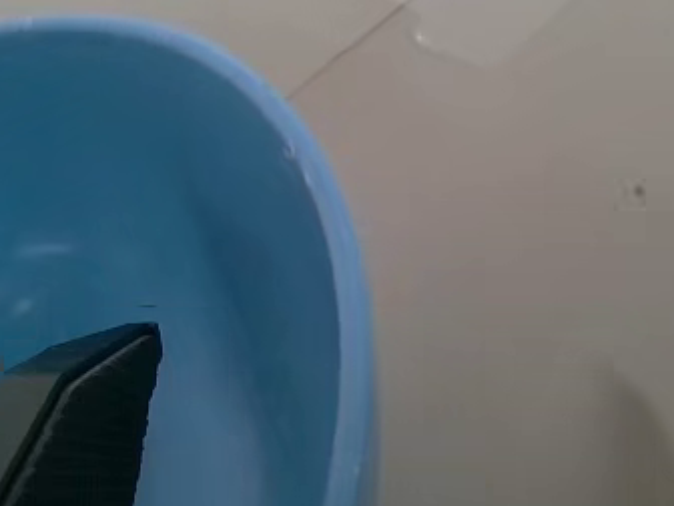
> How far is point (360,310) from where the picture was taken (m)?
0.089 m
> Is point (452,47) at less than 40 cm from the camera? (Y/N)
Y
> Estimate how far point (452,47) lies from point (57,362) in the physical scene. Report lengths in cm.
13.0 cm
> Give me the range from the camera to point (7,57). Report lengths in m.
0.137 m
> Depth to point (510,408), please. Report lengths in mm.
123 mm
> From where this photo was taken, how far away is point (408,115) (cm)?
17.5 cm
